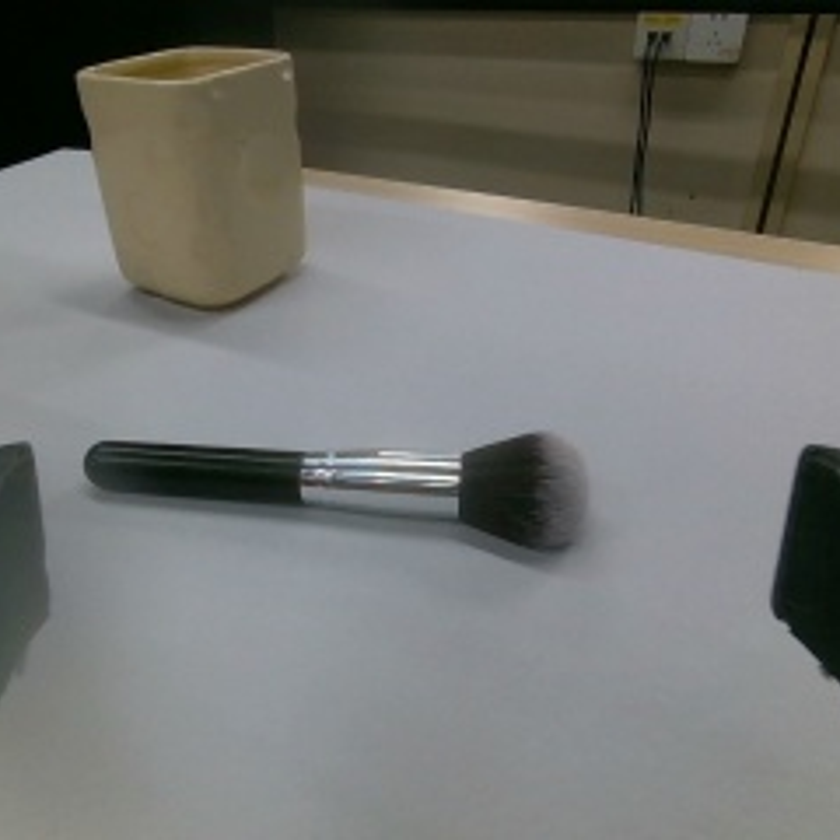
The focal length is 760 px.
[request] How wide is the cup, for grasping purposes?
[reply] Just about 3.8 inches.
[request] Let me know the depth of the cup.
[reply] That's 12.6 inches.
